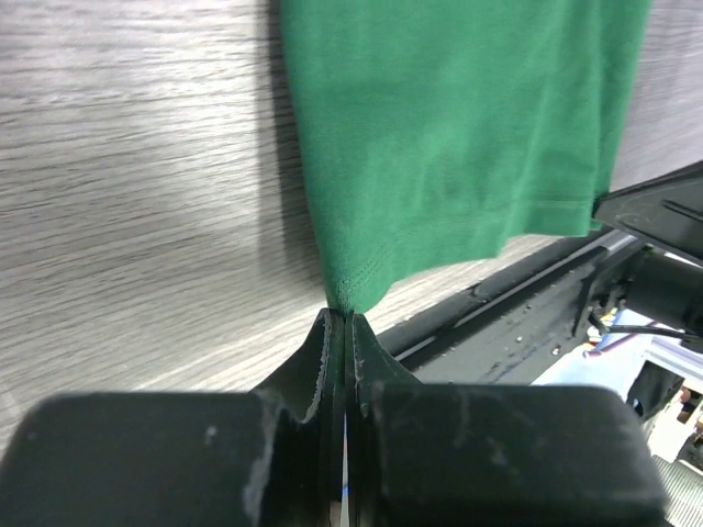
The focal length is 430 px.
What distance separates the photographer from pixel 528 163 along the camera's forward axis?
0.23 metres

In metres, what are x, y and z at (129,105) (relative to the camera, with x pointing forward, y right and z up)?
(0.103, -0.054, 0.039)

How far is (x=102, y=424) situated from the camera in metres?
0.03

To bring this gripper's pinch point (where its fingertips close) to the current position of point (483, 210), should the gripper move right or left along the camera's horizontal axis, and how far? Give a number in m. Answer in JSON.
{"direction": "right", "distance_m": 0.067}

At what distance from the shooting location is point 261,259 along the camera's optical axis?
14.7 centimetres

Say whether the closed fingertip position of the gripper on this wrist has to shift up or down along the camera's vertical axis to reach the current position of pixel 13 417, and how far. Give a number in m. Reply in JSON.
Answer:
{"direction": "down", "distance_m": 0.023}

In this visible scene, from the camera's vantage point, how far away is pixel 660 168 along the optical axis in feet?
1.32

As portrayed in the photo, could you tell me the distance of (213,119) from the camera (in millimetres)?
117

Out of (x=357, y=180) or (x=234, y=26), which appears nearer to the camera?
(x=234, y=26)

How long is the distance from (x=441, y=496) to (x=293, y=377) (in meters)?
0.06

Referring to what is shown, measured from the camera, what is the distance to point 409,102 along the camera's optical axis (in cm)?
15.9

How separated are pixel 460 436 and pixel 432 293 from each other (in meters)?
0.20

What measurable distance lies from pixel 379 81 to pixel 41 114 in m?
0.10

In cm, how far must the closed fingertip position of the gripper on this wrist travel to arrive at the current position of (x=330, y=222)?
3.4

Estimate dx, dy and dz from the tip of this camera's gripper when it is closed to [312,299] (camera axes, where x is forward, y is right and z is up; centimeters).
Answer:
(2.1, -1.2, 0.5)

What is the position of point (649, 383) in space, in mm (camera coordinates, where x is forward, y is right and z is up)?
(789, 550, -218)

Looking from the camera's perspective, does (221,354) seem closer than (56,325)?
No

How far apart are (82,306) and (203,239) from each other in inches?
1.44

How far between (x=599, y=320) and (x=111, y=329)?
40.7cm

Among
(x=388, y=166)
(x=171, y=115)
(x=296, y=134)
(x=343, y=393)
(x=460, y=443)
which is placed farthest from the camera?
(x=388, y=166)

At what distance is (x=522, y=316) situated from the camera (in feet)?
1.04

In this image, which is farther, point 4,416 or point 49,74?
point 4,416

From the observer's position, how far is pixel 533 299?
1.045 feet

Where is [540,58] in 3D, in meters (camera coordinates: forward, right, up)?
(0.201, 0.089, 0.098)

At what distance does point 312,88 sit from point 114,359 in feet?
0.33

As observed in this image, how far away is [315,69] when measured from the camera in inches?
5.09

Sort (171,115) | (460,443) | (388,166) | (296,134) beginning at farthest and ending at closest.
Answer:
1. (388,166)
2. (296,134)
3. (171,115)
4. (460,443)
